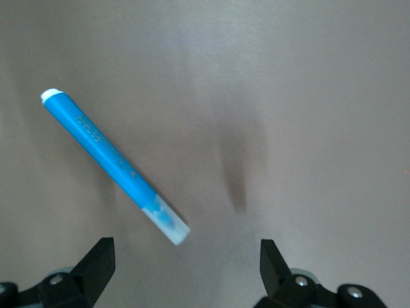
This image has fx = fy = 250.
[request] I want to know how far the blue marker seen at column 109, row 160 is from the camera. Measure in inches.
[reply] 6.2 in
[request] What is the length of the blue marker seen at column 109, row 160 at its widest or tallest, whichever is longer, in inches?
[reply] 5.1 in
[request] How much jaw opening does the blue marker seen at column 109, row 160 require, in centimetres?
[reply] 1.5 cm
